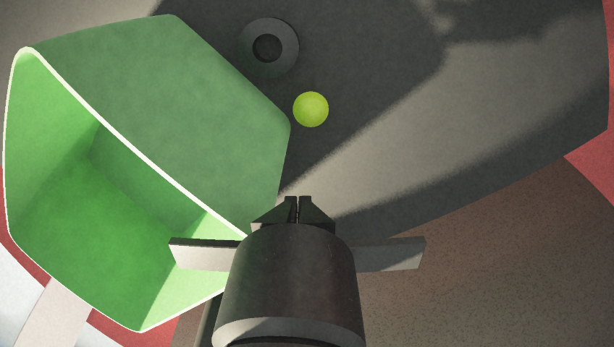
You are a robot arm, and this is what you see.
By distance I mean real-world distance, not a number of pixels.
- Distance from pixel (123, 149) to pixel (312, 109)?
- 12 inches
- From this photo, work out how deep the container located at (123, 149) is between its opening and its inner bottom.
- 8 inches
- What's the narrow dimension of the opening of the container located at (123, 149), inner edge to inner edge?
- 9 inches
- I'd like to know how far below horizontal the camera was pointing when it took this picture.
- 57 degrees
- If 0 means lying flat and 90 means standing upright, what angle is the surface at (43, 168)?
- 90 degrees
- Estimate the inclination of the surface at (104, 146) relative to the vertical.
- 90 degrees
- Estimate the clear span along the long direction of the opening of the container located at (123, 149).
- 12 inches
